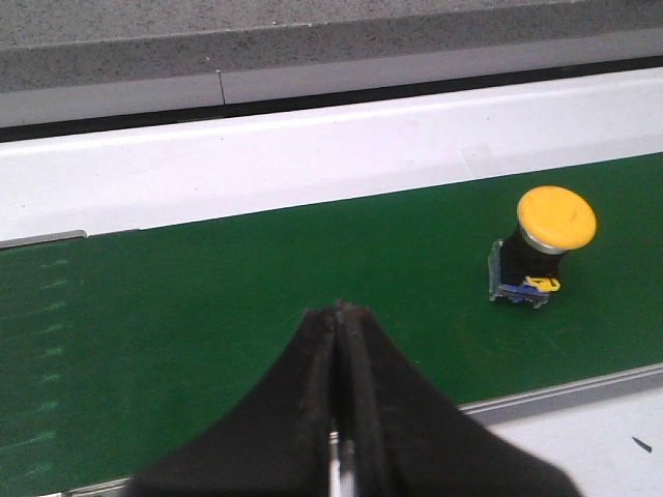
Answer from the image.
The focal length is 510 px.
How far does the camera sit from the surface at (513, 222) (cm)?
35.3 centimeters.
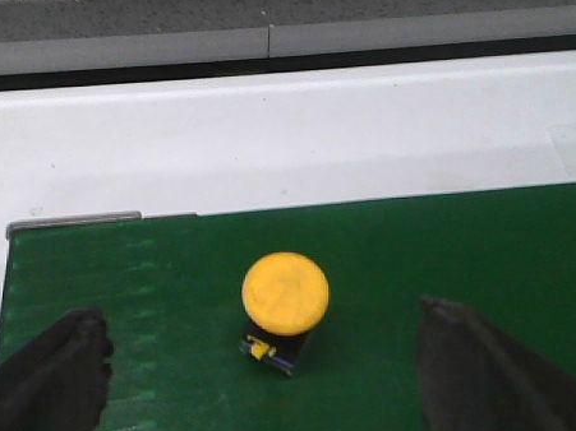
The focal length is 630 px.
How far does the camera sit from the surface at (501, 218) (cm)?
39.0 centimeters.
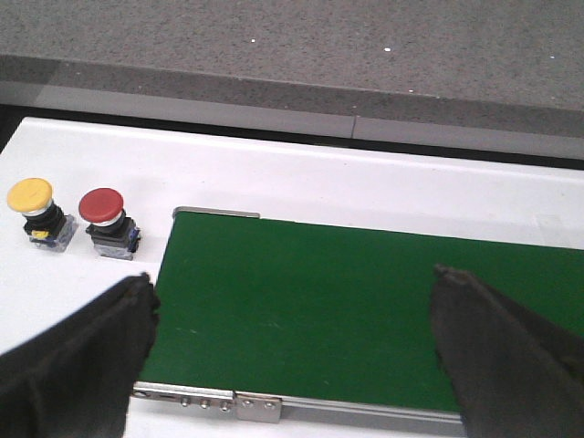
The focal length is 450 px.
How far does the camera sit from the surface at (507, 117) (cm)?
50.9 centimeters.
